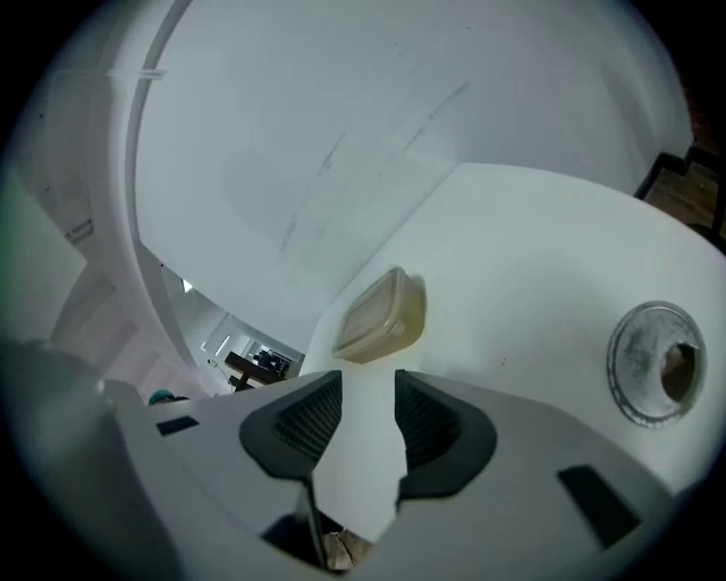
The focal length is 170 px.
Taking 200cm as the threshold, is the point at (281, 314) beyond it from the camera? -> No
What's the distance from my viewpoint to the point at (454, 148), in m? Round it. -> Roughly 0.34m
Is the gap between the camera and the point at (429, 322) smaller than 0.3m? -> Yes
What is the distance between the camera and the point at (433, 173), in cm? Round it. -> Roughly 39cm
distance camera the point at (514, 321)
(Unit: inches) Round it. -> Roughly 5in
